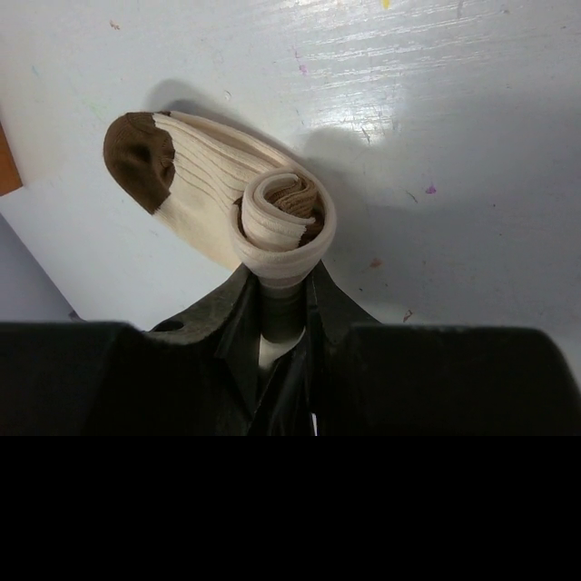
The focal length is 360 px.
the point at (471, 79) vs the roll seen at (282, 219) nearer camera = the point at (471, 79)
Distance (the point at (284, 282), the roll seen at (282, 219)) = 0.8 inches
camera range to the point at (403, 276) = 5.3 inches
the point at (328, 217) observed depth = 4.8 inches
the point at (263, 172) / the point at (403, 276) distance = 2.6 inches
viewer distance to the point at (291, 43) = 4.3 inches
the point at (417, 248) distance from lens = 4.9 inches
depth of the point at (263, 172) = 5.0 inches
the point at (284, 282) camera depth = 4.6 inches
